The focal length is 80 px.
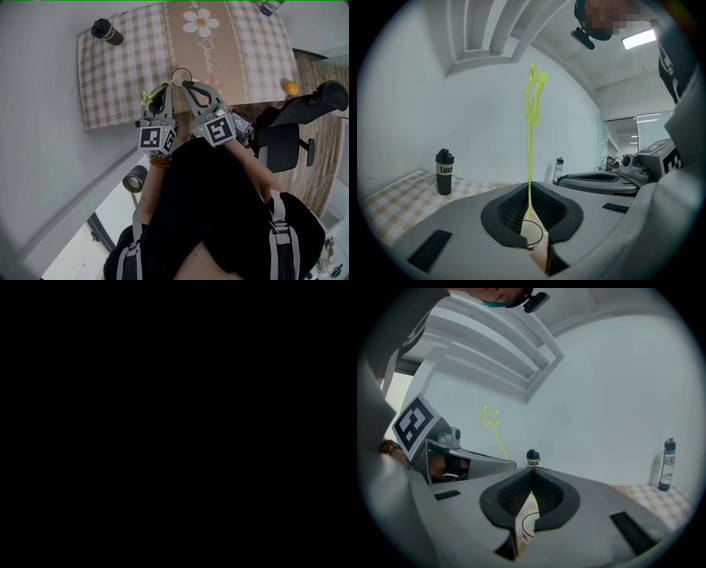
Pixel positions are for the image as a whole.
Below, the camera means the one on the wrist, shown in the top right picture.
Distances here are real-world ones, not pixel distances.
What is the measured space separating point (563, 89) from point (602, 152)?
1791 millimetres

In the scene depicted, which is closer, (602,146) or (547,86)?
(547,86)

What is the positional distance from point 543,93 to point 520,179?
2.827ft

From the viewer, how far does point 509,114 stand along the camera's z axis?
61.6cm

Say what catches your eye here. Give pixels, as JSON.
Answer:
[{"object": "thin star stick", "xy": [530, 142]}]

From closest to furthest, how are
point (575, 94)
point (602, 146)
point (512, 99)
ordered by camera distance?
point (512, 99)
point (575, 94)
point (602, 146)

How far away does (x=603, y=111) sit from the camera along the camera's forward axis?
2086 mm

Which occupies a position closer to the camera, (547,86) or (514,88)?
(514,88)

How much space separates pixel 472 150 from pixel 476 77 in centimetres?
55.7

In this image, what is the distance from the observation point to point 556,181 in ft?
2.30

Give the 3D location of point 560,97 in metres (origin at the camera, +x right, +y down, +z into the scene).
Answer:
(0.361, -0.536, 0.935)

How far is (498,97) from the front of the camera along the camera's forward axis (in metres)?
0.57

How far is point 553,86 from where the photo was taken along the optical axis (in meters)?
0.89

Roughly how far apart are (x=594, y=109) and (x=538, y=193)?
7.353ft

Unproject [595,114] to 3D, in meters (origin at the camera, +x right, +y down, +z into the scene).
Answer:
(1.497, -0.587, 1.590)

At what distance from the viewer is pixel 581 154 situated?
1140 mm

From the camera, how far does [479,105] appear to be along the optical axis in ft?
1.65

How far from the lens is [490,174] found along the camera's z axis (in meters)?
0.52
